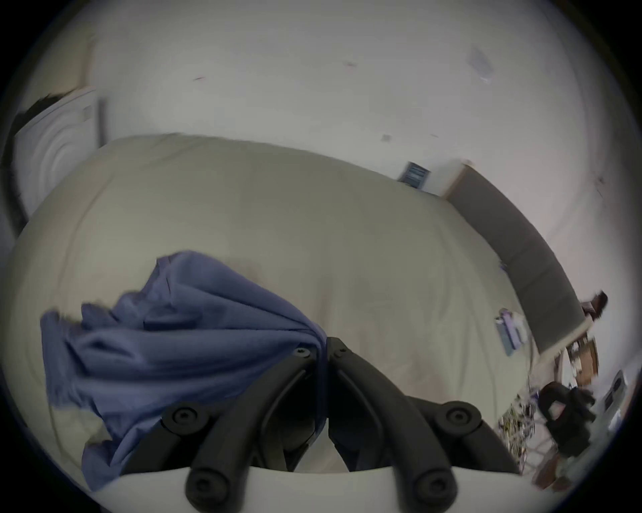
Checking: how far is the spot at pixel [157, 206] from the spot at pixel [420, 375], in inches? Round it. About 24 inches, straight-line.
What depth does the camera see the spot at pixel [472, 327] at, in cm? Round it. Around 38 centimetres.
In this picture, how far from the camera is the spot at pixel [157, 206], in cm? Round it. The spot at pixel [157, 206] sits about 29 centimetres away.
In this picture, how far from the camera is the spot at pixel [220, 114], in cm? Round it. About 61 centimetres.
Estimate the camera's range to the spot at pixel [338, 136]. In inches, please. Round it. It's about 32 inches away.
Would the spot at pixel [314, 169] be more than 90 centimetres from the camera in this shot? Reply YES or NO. NO.
